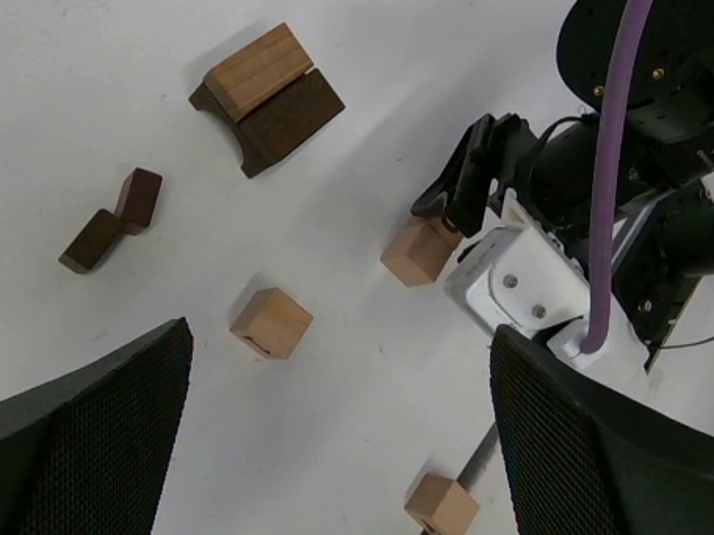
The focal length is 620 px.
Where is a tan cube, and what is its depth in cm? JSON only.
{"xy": [271, 326], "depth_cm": 34.2}
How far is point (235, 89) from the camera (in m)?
0.331
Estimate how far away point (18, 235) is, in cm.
30.6
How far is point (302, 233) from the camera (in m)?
0.393
